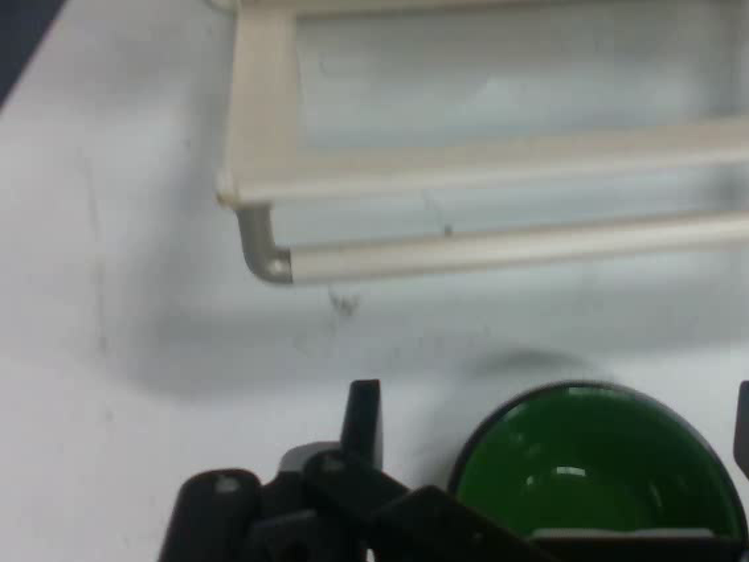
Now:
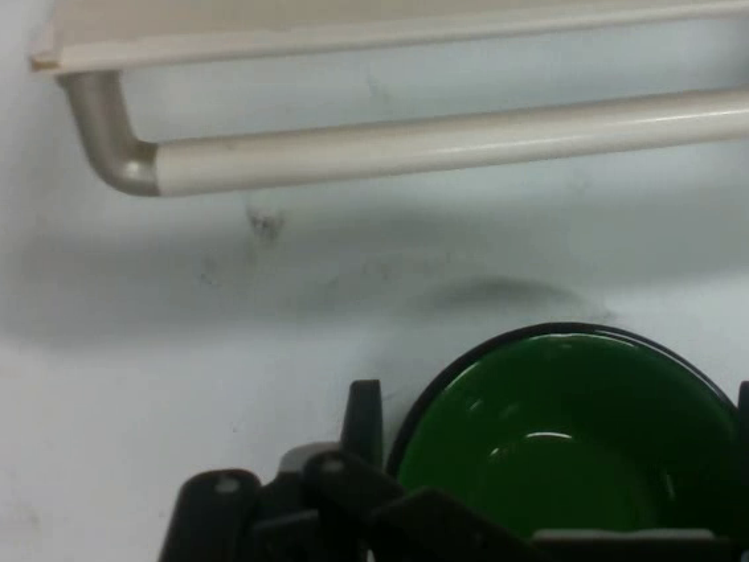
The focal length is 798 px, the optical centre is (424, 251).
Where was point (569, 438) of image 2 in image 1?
[584, 472]
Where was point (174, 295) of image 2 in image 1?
[273, 360]
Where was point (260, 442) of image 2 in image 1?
hidden
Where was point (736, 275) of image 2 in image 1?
[713, 348]
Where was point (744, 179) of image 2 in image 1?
[718, 272]
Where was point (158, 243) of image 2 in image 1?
[261, 320]
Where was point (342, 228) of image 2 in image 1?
[403, 308]
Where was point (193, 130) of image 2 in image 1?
[289, 232]
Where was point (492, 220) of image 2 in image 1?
[520, 302]
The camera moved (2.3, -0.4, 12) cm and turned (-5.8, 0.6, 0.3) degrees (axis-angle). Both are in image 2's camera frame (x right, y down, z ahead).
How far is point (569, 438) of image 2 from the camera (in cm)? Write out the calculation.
In image 1: (584, 472)
Lens distortion: small
With the camera's turn undone = (584, 472) rotated by (5.8, -0.6, -0.3) degrees = (573, 386)
Shift in y = 386 - 438 = -52 px
Pixels from centre = 386 - 251 = 135 px
Depth = (focal length × move down - pixels from centre × move ahead) / shift = (798 × (-0.4) - 135 × 12) / (-52) = (-319.2 - 1620) / (-52) = -1939.2 / (-52) = 37.3 cm
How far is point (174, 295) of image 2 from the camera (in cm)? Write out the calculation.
In image 1: (273, 360)
Lens distortion: small
With the camera's turn undone = (273, 360) rotated by (5.8, -0.6, -0.3) degrees = (266, 279)
Shift in x = 266 - 174 = 92 px
Pixels from centre = 266 - 424 = -158 px
Depth = (focal length × move right - pixels from centre × move ahead) / shift = (798 × 2.3 - (-158) × 12) / 92 = (1835.4 - (-1896)) / 92 = 3731.4 / 92 = 40.6 cm
